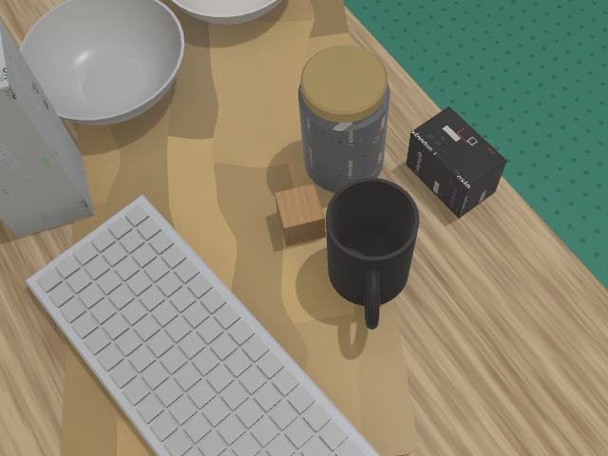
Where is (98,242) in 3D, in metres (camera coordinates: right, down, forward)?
(-0.185, 0.013, 0.641)

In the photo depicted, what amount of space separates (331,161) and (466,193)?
0.395ft

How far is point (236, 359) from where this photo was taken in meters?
0.586

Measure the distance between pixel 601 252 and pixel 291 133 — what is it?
885 millimetres

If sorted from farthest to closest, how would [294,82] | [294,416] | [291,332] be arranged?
[294,82], [291,332], [294,416]

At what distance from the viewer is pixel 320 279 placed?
633 millimetres

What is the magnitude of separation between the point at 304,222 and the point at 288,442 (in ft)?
0.600

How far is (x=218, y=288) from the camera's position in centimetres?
61.9

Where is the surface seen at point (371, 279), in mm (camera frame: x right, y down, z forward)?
(51, 39, 539)

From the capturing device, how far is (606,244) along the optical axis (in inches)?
53.74

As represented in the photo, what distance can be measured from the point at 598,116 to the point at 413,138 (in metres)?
1.019

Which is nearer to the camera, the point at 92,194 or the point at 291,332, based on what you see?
the point at 291,332

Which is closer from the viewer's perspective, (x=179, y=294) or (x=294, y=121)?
(x=179, y=294)

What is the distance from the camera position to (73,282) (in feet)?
2.048

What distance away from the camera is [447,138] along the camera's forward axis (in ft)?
2.065

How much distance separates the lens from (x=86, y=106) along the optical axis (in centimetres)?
72.6

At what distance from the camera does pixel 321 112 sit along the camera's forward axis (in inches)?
22.30
